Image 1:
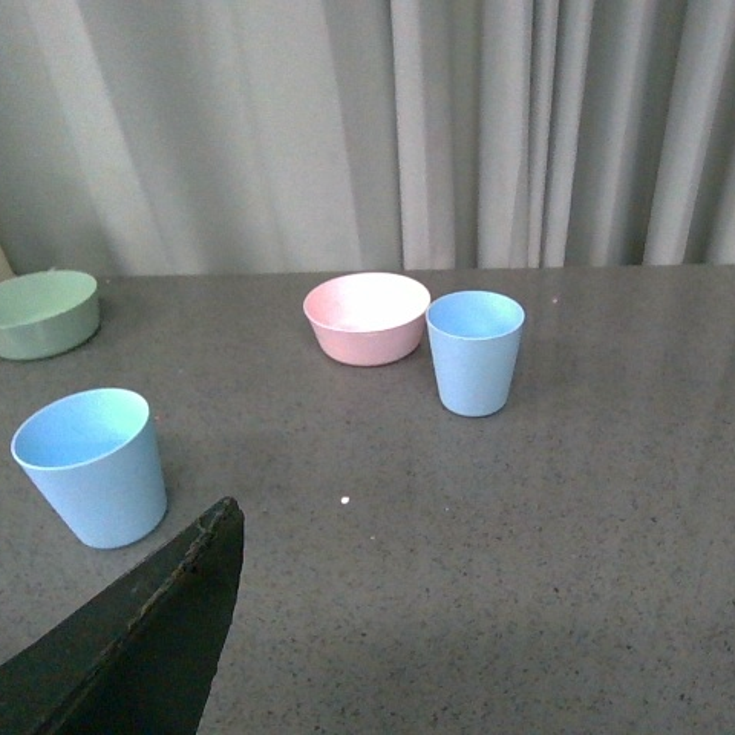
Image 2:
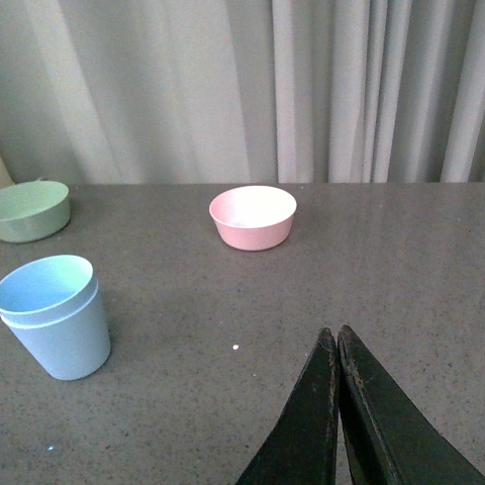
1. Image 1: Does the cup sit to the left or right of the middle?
left
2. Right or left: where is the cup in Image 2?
left
